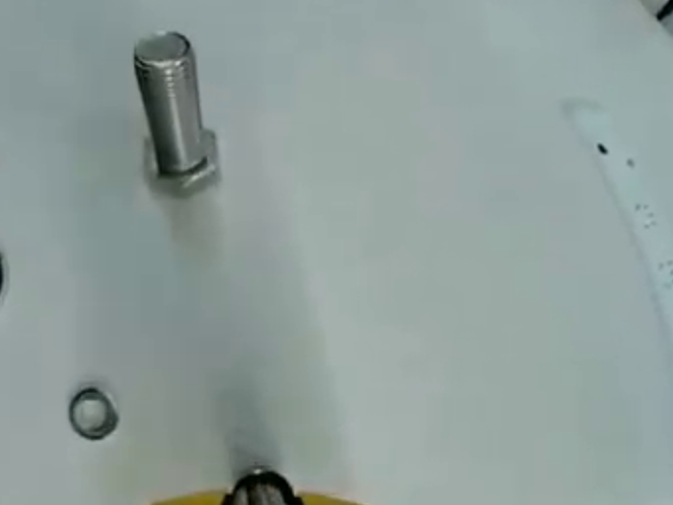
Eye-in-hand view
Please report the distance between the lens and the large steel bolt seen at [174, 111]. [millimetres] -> 123 mm.
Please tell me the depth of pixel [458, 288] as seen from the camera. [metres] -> 0.172 m.
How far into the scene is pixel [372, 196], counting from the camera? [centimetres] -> 17.9 cm.
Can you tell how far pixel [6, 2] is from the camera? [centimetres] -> 19.6 cm.
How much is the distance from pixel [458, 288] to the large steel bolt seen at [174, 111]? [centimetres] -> 12.8 cm.
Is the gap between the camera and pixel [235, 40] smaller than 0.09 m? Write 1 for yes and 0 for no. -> 0
